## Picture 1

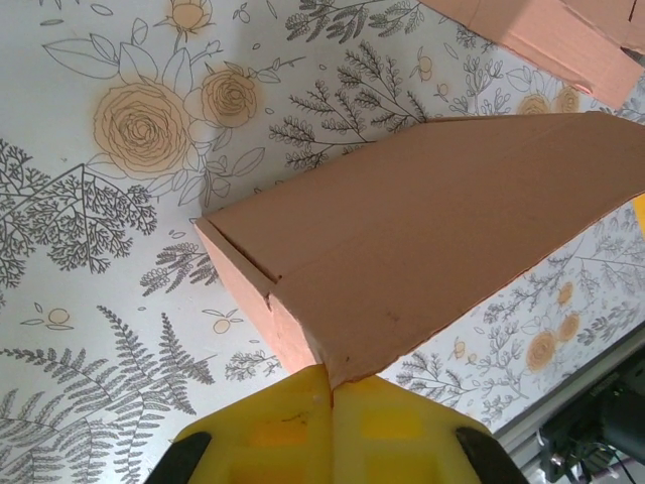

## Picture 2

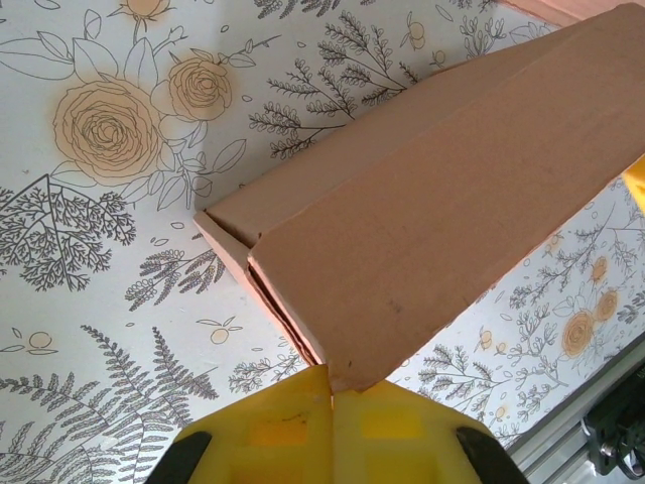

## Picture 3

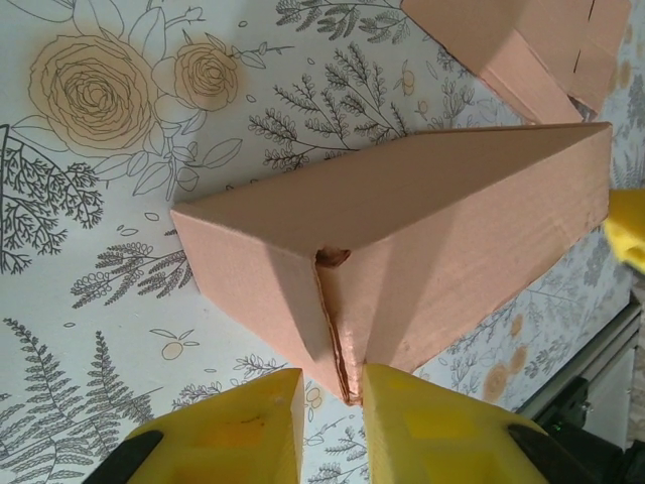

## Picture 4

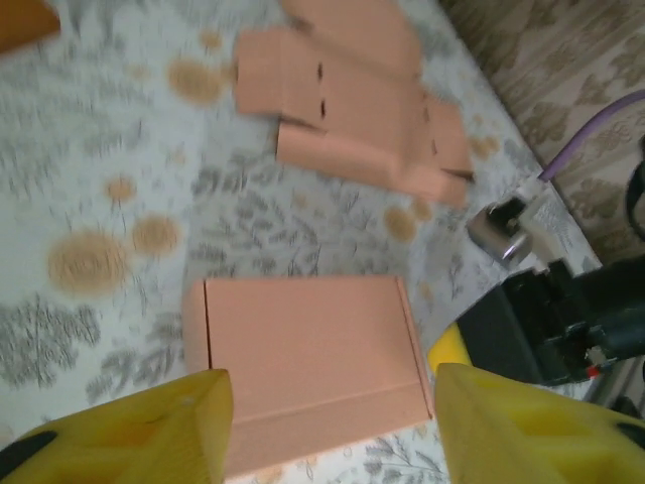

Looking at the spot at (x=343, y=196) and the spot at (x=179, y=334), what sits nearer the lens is the spot at (x=179, y=334).
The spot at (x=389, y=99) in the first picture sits 0.227 meters from the camera.
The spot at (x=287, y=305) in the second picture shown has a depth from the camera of 0.088 meters.
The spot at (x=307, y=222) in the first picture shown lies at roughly 0.144 meters from the camera.
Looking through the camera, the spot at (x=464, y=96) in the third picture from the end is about 0.123 meters away.
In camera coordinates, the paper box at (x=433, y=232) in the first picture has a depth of 0.115 meters.
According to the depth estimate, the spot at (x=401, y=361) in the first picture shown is 0.275 meters from the camera.
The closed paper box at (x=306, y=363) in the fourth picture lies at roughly 0.226 meters from the camera.
